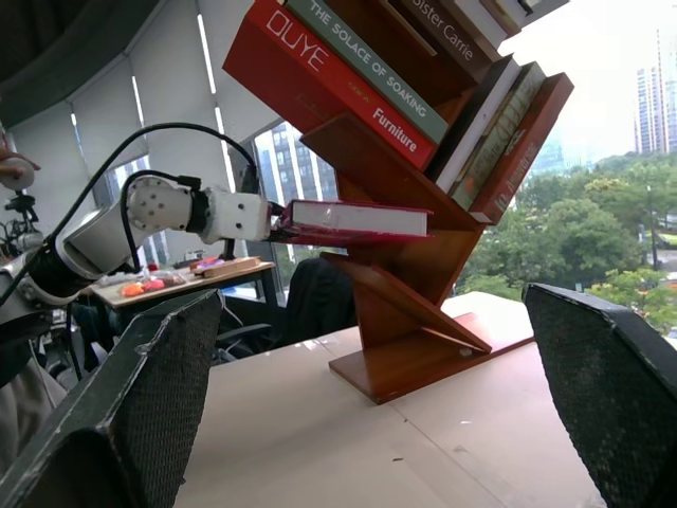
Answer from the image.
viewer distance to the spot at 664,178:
1026 mm
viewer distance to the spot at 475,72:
381 mm
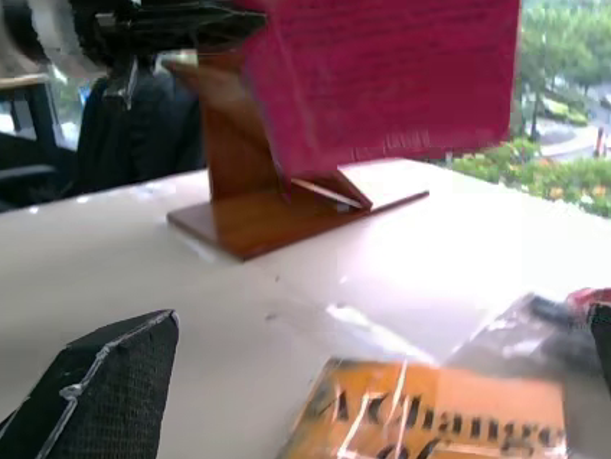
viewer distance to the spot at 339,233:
594 mm
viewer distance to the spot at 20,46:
335 mm
